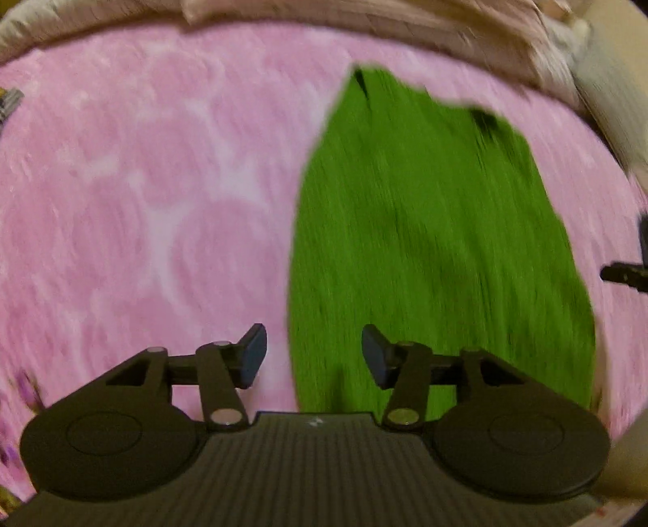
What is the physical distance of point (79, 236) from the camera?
221 millimetres

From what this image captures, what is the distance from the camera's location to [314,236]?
24.7 cm

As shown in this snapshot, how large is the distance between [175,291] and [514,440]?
0.23m

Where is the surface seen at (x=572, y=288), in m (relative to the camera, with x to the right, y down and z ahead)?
(0.303, 0.034, 0.257)

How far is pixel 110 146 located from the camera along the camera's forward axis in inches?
10.30

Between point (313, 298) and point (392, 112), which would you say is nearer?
point (313, 298)

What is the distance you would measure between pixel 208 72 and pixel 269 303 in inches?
12.21

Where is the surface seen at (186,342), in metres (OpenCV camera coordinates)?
(-0.092, 0.060, 0.204)

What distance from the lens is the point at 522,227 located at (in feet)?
0.92

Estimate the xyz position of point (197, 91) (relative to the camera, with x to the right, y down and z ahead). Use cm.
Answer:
(-14.0, -20.4, 30.8)

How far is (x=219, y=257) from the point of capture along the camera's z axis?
0.24 metres

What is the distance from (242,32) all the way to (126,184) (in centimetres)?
32.6

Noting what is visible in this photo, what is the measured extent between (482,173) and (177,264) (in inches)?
13.04

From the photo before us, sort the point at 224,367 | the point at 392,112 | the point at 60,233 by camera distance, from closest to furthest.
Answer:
1. the point at 224,367
2. the point at 60,233
3. the point at 392,112

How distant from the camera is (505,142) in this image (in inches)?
12.90

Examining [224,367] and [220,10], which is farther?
[220,10]

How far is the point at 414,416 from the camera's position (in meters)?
0.06

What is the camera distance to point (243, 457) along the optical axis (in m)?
0.05

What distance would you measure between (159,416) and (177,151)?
0.28 meters

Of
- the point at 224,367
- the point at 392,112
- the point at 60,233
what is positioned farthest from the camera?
the point at 392,112

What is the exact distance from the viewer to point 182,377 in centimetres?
8.7

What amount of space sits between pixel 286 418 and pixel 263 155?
26.3cm

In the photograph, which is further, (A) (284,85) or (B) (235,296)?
(A) (284,85)
